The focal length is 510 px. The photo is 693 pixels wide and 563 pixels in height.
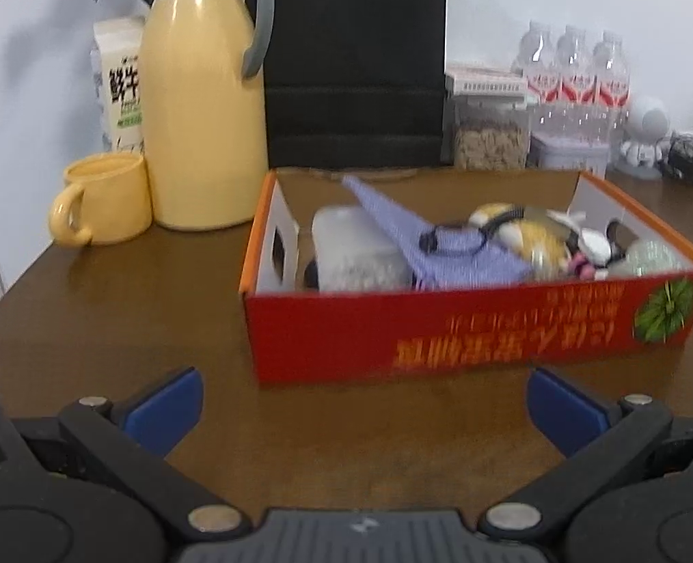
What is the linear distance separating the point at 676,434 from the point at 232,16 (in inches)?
20.05

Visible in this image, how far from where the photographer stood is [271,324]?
0.294 meters

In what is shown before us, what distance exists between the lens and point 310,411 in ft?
0.993

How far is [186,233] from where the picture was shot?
1.751 ft

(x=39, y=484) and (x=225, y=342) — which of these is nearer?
(x=39, y=484)

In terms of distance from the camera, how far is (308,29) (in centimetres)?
57.7

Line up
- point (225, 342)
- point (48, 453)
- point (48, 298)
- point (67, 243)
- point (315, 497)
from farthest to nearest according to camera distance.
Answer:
1. point (67, 243)
2. point (48, 298)
3. point (225, 342)
4. point (315, 497)
5. point (48, 453)

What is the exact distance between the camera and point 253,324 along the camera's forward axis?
0.293 metres

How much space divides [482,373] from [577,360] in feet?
0.235

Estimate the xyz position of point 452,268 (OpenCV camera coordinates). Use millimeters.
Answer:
(68, -8, 324)

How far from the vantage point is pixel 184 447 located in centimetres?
27.6

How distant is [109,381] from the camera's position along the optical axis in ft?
1.060

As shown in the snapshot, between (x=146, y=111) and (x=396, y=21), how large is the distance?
0.317 meters

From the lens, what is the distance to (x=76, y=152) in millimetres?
741

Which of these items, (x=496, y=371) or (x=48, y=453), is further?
(x=496, y=371)

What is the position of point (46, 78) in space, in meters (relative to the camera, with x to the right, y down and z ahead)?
(-0.493, -0.318, 0.679)

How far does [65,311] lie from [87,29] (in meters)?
0.507

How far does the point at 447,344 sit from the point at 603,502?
0.827 feet

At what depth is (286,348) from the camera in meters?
0.303

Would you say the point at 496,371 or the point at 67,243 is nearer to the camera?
the point at 496,371

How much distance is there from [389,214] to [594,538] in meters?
0.327

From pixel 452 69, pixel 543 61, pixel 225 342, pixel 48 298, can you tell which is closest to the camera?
pixel 225 342

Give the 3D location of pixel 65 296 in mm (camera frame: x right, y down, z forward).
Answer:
(-259, 17, 420)
